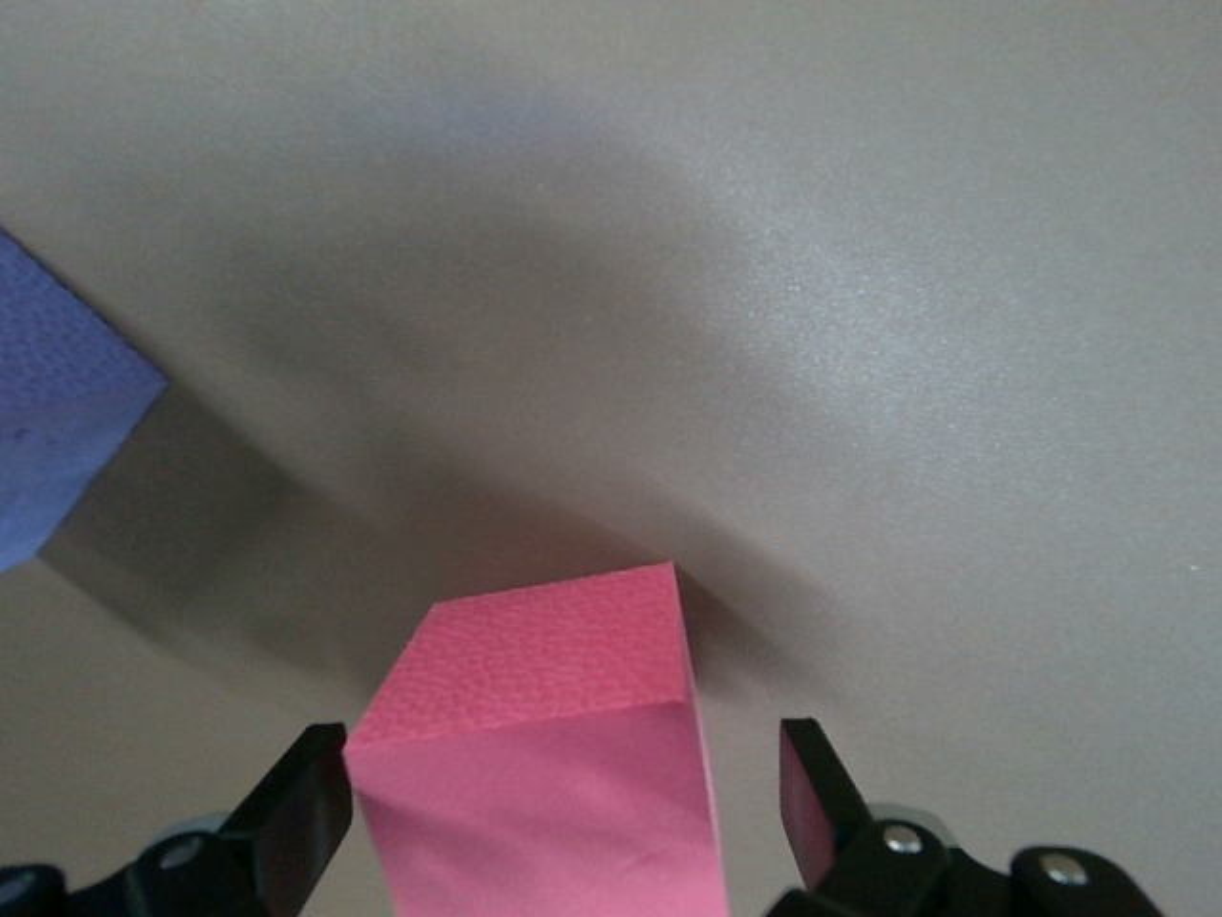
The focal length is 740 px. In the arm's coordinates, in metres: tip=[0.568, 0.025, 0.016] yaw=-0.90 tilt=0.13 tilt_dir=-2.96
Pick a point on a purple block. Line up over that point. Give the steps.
Purple block: at (79, 386)
Going straight down, the gripper lands at: (566, 730)
Error right in the image: about -0.094 m
Error up in the image: about 0.079 m
Image right, in the arm's axes = (cos(yaw), sin(yaw)) = (cos(-0.90), sin(-0.90)) = (0.622, -0.783)
Image up, in the arm's axes = (-sin(yaw), cos(yaw)) = (0.783, 0.622)
Move = error right * image right + error up * image up = -0.094 * (0.622, -0.783) + 0.079 * (0.783, 0.622) = (0.003, 0.123) m
New position = tip + move = (0.568, 0.025) + (0.003, 0.123) = (0.571, 0.148) m
Length of the move = sqrt(0.003^2 + 0.123^2) = 0.123 m
Already lined up (within 0.02 m)? 0.123 >= 0.02, so no
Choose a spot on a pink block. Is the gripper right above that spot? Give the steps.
Pink block: at (527, 765)
Going straight down, the gripper lands at: (566, 730)
Error right in the image: about -0.002 m
Error up in the image: about 0.020 m (measured parallel to the ground, though from here the point appears below the landing spot)
Image right, in the arm's axes = (cos(yaw), sin(yaw)) = (cos(-0.90), sin(-0.90)) = (0.622, -0.783)
Image up, in the arm's axes = (-sin(yaw), cos(yaw)) = (0.783, 0.622)
Move = error right * image right + error up * image up = -0.002 * (0.622, -0.783) + 0.020 * (0.783, 0.622) = (0.014, 0.014) m
New position = tip + move = (0.568, 0.025) + (0.014, 0.014) = (0.582, 0.039) m
Length of the move = sqrt(0.014^2 + 0.014^2) = 0.01980 m
Lined up (within 0.02 m)? 0.01980 < 0.02, so yes
